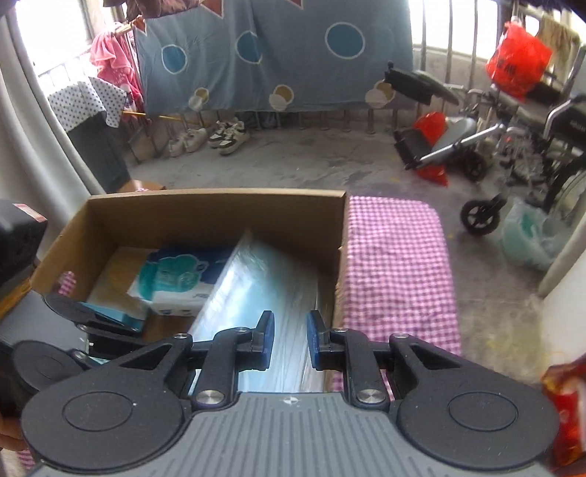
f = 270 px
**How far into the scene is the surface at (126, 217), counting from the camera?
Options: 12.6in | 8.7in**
12.6in

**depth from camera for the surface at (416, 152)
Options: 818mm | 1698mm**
818mm

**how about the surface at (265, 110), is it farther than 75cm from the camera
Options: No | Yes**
Yes

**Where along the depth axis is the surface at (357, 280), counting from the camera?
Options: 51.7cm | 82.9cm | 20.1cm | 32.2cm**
32.2cm

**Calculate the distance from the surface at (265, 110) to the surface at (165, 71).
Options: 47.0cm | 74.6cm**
74.6cm

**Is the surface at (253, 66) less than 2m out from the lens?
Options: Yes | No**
Yes

